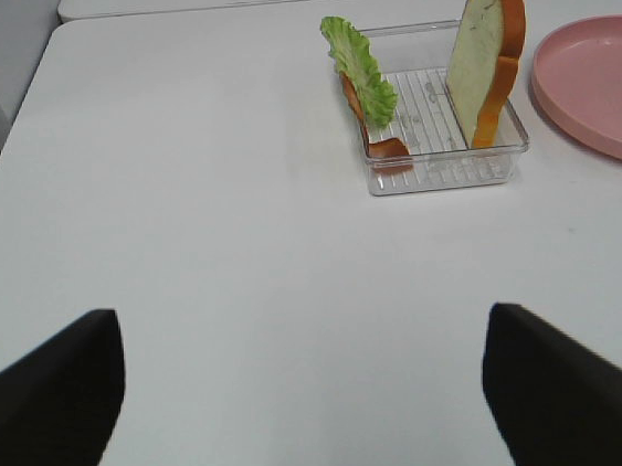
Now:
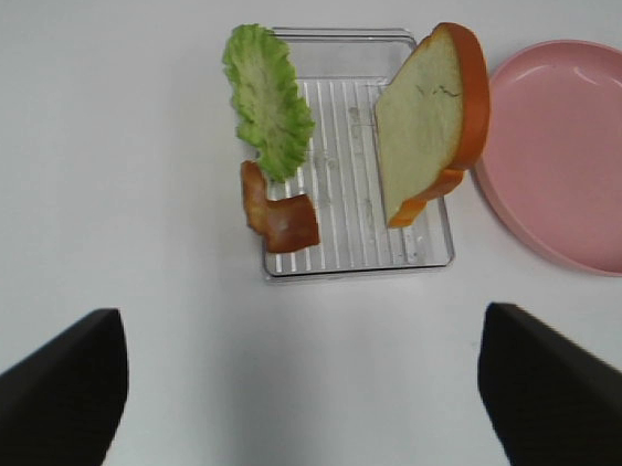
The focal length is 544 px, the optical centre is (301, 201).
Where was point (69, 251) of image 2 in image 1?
[217, 186]
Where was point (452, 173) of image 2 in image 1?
[506, 61]
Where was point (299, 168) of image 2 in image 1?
[390, 123]
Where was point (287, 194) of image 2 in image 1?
[382, 139]
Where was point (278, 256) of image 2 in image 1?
[380, 178]
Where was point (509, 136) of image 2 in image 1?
[569, 86]
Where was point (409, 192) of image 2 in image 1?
[479, 104]
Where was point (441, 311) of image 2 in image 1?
[532, 207]
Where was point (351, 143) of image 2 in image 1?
[430, 106]
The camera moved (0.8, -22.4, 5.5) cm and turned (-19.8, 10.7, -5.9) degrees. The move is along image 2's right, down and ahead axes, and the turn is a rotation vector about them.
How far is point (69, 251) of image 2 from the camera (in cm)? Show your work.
Same point in image 1: (217, 186)
Lens distortion: small
With the camera's turn undone = (217, 186) rotated by (19.8, -10.7, 5.9) degrees = (109, -34)
Disparity in y = -34 - 251 = -285 px
Pixels from centre = -34 - 201 = -235 px
Depth = (focal length * move down - pixels from centre * move ahead) / disparity = (544 * (-22.4) - (-235) * 5.5) / (-285) = (-12185.6 - (-1292.5)) / (-285) = -10893.1 / (-285) = 38.2 cm
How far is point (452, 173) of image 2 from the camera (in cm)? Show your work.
Same point in image 1: (506, 61)
Lens distortion: small
With the camera's turn undone = (506, 61) rotated by (19.8, -10.7, 5.9) degrees = (443, -132)
Disparity in y = -132 - 173 = -305 px
Pixels from centre = -132 - 201 = -333 px
Depth = (focal length * move down - pixels from centre * move ahead) / disparity = (544 * (-22.4) - (-333) * 5.5) / (-305) = (-12185.6 - (-1831.5)) / (-305) = -10354.1 / (-305) = 33.9 cm
